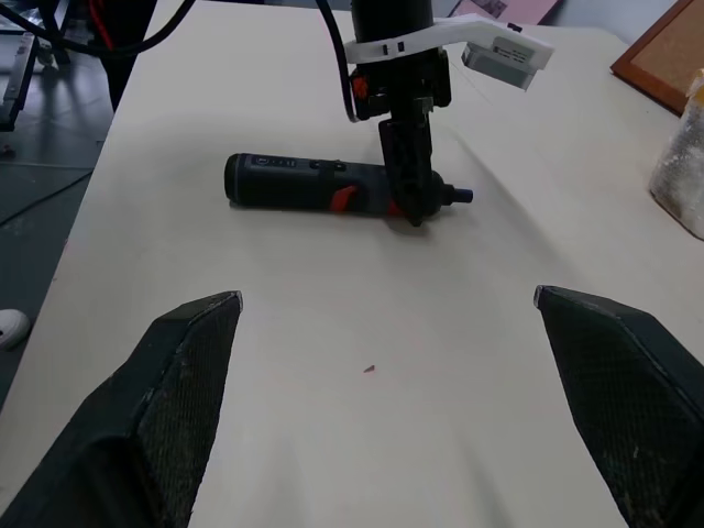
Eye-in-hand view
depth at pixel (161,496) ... 6.2 centimeters
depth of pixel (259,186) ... 28.5 centimeters
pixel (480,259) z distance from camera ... 29.3 centimeters
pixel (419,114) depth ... 25.5 centimeters
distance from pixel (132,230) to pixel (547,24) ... 90.0 centimeters
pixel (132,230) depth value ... 27.2 centimeters
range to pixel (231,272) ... 25.7 centimeters
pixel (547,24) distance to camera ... 84.4 centimeters
